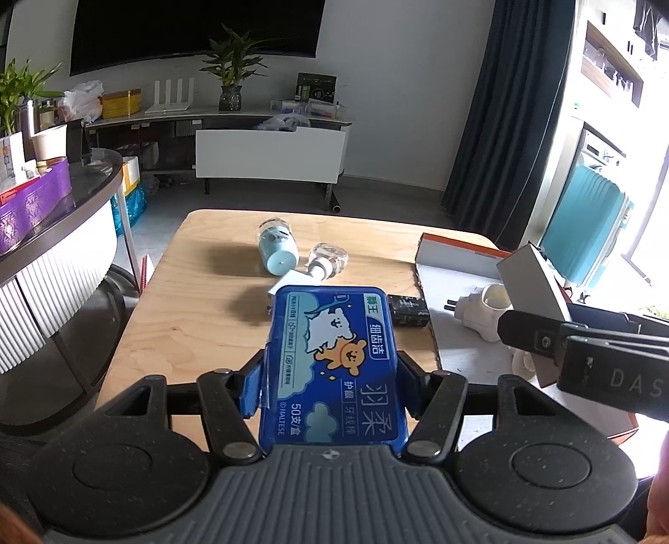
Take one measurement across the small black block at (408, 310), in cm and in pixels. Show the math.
Physical size ≈ 3.4 cm
Endpoints: (407, 326), (409, 296)
Apparent size = sqrt((409 - 407)^2 + (326 - 296)^2) = 30 px
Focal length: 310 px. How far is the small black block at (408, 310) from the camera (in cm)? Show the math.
Depth = focal length * physical size / apparent size = 310 * 3.4 / 30 = 35.1 cm
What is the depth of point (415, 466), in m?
0.05
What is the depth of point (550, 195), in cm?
139.1
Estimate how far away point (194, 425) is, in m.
0.21
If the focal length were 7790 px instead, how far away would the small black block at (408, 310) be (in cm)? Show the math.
Depth = focal length * physical size / apparent size = 7790 * 3.4 / 30 = 882.9 cm
